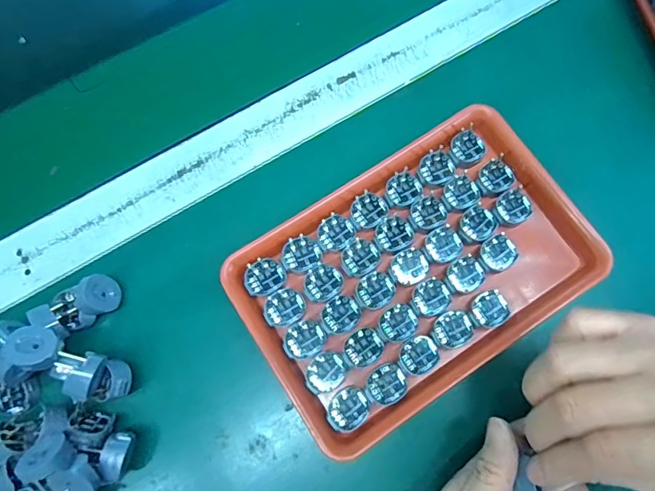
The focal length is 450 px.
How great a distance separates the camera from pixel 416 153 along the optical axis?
335 mm

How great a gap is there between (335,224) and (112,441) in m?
0.201

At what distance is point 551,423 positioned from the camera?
201 mm

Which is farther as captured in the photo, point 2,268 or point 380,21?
point 380,21

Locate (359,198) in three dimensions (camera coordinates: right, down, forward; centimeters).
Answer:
(2.4, -3.5, 33.1)

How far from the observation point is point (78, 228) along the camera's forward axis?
35.8 cm

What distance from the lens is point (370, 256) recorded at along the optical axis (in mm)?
323

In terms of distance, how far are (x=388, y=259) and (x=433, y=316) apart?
0.051 meters

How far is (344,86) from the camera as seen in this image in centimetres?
37.3

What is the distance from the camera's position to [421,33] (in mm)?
379

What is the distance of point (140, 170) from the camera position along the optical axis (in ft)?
1.202

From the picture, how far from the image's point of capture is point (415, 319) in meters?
0.310

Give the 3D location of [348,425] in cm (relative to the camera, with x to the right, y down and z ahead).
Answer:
(1.4, 11.8, 29.5)

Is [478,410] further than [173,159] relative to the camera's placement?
No

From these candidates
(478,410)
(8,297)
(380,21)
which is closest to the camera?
(478,410)

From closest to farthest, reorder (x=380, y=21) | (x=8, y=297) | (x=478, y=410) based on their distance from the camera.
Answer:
(x=478, y=410), (x=8, y=297), (x=380, y=21)

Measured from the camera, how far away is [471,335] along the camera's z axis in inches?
11.98

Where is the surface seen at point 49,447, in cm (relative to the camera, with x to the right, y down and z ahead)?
(-16.0, 11.8, 27.7)

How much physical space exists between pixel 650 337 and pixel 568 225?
0.411 ft

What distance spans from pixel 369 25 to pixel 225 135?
0.759 metres

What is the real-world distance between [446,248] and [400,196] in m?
0.051

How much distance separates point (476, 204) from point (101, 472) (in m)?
0.302

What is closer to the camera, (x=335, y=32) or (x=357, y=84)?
(x=357, y=84)
